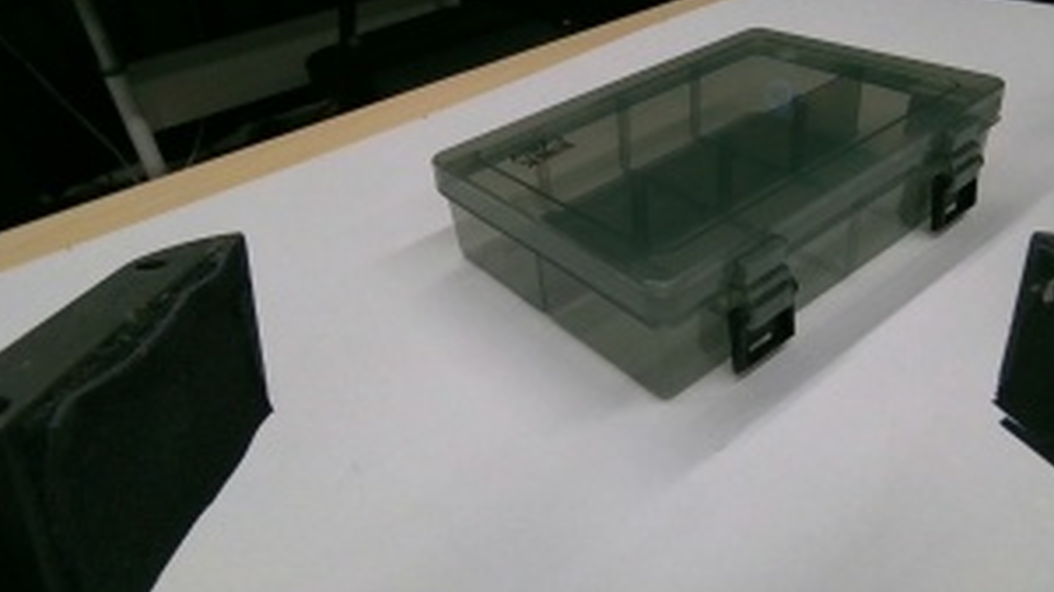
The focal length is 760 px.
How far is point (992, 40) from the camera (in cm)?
48.1
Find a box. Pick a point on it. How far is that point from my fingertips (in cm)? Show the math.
Where the fingertips would meet: pixel (644, 272), depth ≈ 11.2 cm
Box: pixel (674, 204), depth ≈ 30.6 cm
Forward = object depth − fingertip depth = 30.6 − 11.2 = 19.4 cm
Right of the fingertips ≈ 2.9 cm
Down from the fingertips ≈ -2.4 cm
Total distance = √(forward² + right² + down²) = √(19.4² + 2.9² + (-2.4)²) = 19.8 cm
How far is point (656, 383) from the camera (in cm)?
24.4
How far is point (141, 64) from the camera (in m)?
1.483
